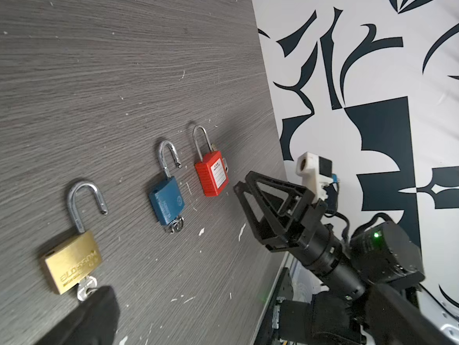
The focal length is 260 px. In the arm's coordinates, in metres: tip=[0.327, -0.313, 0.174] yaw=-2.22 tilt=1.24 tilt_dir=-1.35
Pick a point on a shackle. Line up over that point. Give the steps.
Shackle: at (84, 183)
Spot straight below the gripper: (13, 284)
Offset right in the image ≈ 0.028 m
Offset up in the image ≈ 0.065 m
Image right, in the arm's axes = (cos(yaw), sin(yaw)) = (cos(-2.22), sin(-2.22)) = (-0.605, -0.797)
Image up, in the arm's axes = (-sin(yaw), cos(yaw)) = (0.797, -0.605)
Move = offset right × image right + offset up × image up = 0.028 × (-0.605, -0.797) + 0.065 × (0.797, -0.605) = (0.035, -0.062) m
Target = tip + move = (0.327, -0.313) + (0.035, -0.062) = (0.362, -0.375) m
Length of the move = √(0.035² + (-0.062)²) = 0.071 m
Lined up already (within 0.02 m)? 0.071 ≥ 0.02, so no
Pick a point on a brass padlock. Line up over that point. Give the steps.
Brass padlock: at (71, 261)
Spot straight below the gripper: (13, 284)
Offset right in the image ≈ 0.027 m
Offset up in the image ≈ 0.012 m
Image right, in the arm's axes = (cos(yaw), sin(yaw)) = (cos(-2.22), sin(-2.22)) = (-0.605, -0.797)
Image up, in the arm's axes = (-sin(yaw), cos(yaw)) = (0.797, -0.605)
Move = offset right × image right + offset up × image up = 0.027 × (-0.605, -0.797) + 0.012 × (0.797, -0.605) = (-0.007, -0.029) m
Target = tip + move = (0.327, -0.313) + (-0.007, -0.029) = (0.320, -0.342) m
Length of the move = √((-0.007)² + (-0.029)²) = 0.030 m
Lined up already (within 0.02 m)? 0.030 ≥ 0.02, so no
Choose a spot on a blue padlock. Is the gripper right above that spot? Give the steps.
Blue padlock: at (167, 200)
Spot straight below the gripper: (13, 284)
Offset right in the image ≈ 0.112 m
Offset up in the image ≈ 0.065 m
Image right, in the arm's axes = (cos(yaw), sin(yaw)) = (cos(-2.22), sin(-2.22)) = (-0.605, -0.797)
Image up, in the arm's axes = (-sin(yaw), cos(yaw)) = (0.797, -0.605)
Move = offset right × image right + offset up × image up = 0.112 × (-0.605, -0.797) + 0.065 × (0.797, -0.605) = (-0.016, -0.129) m
Target = tip + move = (0.327, -0.313) + (-0.016, -0.129) = (0.311, -0.442) m
Length of the move = √((-0.016)² + (-0.129)²) = 0.130 m
Lined up (within 0.02 m)? 0.130 ≥ 0.02, so no
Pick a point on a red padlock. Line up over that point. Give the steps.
Red padlock: at (212, 168)
Spot straight below the gripper: (13, 284)
Offset right in the image ≈ 0.181 m
Offset up in the image ≈ 0.114 m
Image right, in the arm's axes = (cos(yaw), sin(yaw)) = (cos(-2.22), sin(-2.22)) = (-0.605, -0.797)
Image up, in the arm's axes = (-sin(yaw), cos(yaw)) = (0.797, -0.605)
Move = offset right × image right + offset up × image up = 0.181 × (-0.605, -0.797) + 0.114 × (0.797, -0.605) = (-0.019, -0.213) m
Target = tip + move = (0.327, -0.313) + (-0.019, -0.213) = (0.308, -0.526) m
Length of the move = √((-0.019)² + (-0.213)²) = 0.214 m
Lined up already (within 0.02 m)? 0.214 ≥ 0.02, so no
